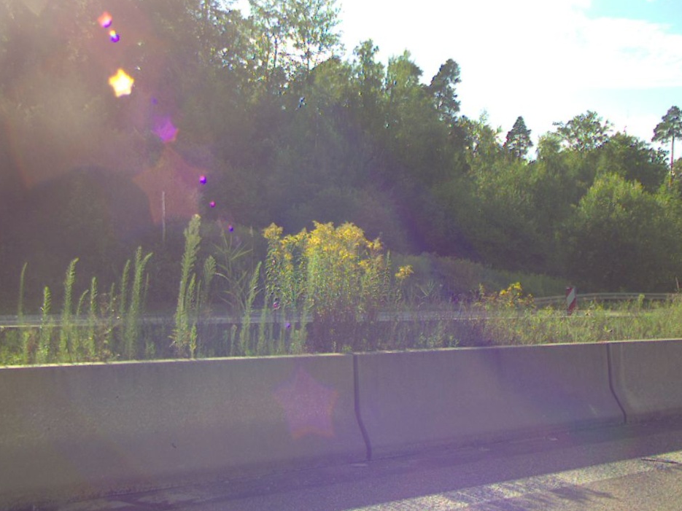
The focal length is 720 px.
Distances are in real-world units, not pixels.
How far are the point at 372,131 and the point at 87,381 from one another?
55051 mm

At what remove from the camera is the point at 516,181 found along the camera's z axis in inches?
2731

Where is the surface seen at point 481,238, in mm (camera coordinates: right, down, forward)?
(10238, -1237, 54869)

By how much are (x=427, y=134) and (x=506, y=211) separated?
9.40 metres

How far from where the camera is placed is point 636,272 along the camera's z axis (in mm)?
45764

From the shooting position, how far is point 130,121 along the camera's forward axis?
48246mm

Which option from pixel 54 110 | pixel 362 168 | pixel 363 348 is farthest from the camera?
pixel 362 168

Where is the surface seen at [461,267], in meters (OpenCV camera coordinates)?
(6.68, 0.64, 41.52)

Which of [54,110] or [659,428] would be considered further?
[54,110]

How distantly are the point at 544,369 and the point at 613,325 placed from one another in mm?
2095

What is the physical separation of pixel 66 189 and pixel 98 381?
925 inches

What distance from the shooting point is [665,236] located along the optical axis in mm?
45101

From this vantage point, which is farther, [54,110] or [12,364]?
[54,110]

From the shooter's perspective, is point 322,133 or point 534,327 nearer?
point 534,327

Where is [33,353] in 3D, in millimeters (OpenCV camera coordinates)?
(-2213, 682, 4955)

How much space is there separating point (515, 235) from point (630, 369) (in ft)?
159

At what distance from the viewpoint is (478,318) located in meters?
8.87

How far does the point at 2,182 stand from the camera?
2595 centimetres

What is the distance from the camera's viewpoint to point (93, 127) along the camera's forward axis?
93.9 feet

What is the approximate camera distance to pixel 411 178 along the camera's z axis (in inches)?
2313

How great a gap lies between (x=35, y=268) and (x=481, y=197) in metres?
44.9

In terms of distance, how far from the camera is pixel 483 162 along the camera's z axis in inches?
2596

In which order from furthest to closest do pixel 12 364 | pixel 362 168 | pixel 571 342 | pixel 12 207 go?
pixel 362 168
pixel 12 207
pixel 571 342
pixel 12 364
